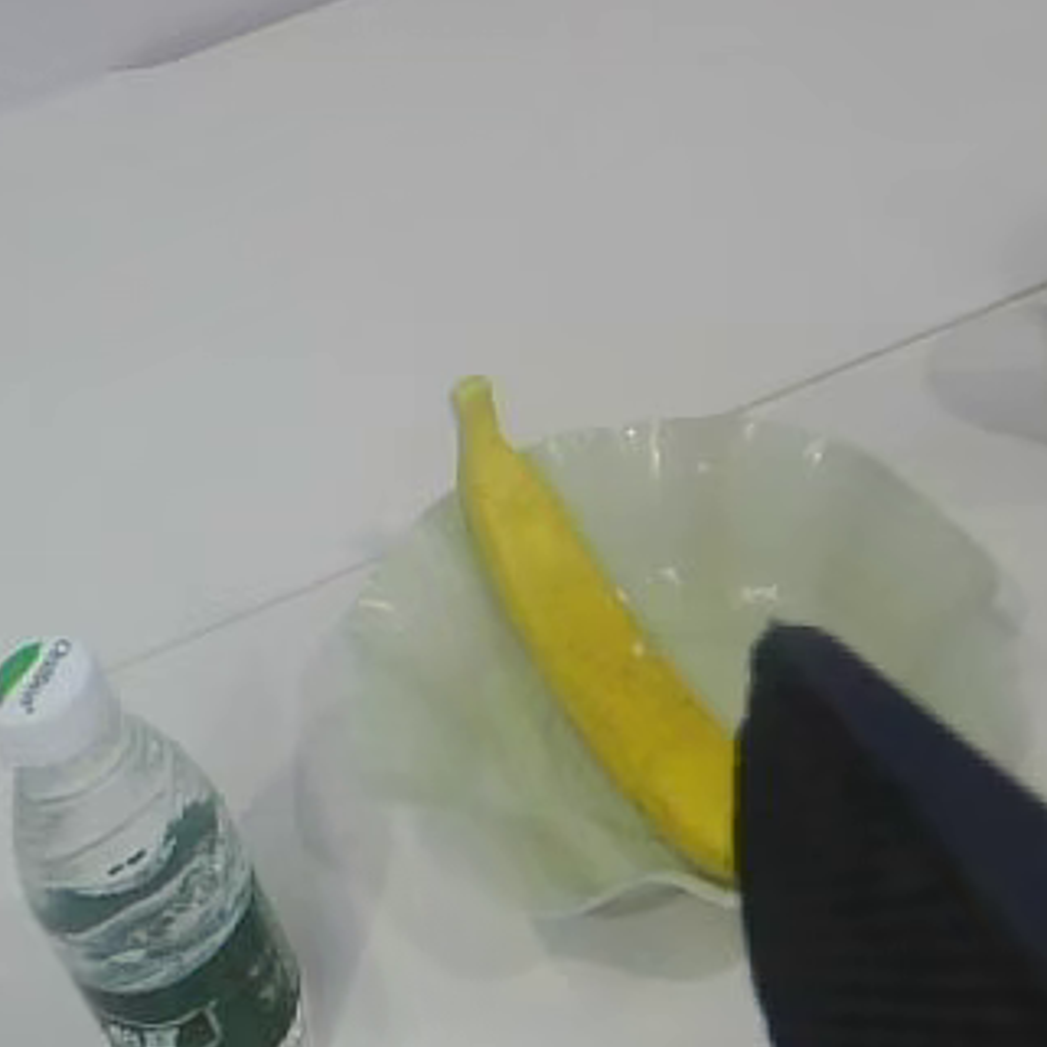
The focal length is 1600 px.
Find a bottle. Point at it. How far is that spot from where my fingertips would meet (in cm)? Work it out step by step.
Where the fingertips would meet: pixel (343, 747), depth ≈ 12.0 cm
Bottle: pixel (138, 914), depth ≈ 42.7 cm
Ahead = object depth - fingertip depth = 42.7 - 12.0 = 30.7 cm
Right of the fingertips ≈ -4.8 cm
Down from the fingertips ≈ 12.5 cm
Straight-line distance = √(ahead² + right² + down²) = √(30.7² + (-4.8)² + 12.5²) = 33.5 cm
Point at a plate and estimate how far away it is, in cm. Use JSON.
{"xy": [869, 536], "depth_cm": 55.7}
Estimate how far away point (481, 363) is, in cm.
76.5
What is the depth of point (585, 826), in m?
0.54
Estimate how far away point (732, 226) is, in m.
0.80
